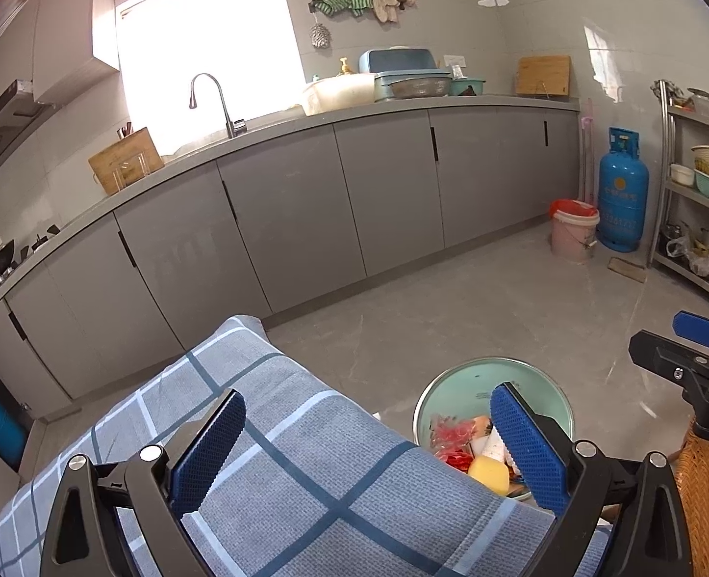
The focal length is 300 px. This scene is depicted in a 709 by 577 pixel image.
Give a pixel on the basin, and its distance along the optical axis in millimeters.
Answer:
[467, 374], 418 millimeters

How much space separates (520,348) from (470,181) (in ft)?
2.599

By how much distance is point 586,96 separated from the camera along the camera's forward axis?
116.8cm

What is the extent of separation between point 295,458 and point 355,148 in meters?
1.045

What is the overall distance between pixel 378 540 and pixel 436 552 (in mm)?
43

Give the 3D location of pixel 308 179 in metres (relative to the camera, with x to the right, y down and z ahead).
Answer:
(-0.166, -0.391, 1.034)

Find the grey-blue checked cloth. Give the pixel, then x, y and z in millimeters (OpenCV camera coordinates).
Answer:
[319, 497], at (-30, 168, 203)

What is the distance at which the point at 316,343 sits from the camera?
113.6 centimetres

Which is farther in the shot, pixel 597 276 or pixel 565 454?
pixel 597 276

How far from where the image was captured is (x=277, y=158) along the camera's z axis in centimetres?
96.0

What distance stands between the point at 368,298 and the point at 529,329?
67.2 cm

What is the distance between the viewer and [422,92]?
3.605 ft

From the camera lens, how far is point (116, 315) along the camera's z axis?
94.9 cm

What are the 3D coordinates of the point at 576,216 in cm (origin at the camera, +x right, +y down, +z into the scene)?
(98.5, -33.5, 106.2)

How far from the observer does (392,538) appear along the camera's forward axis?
0.161 meters

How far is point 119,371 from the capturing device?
1.040 meters

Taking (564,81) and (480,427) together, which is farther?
(564,81)

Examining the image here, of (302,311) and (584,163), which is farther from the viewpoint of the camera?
(584,163)

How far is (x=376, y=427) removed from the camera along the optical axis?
25.7cm
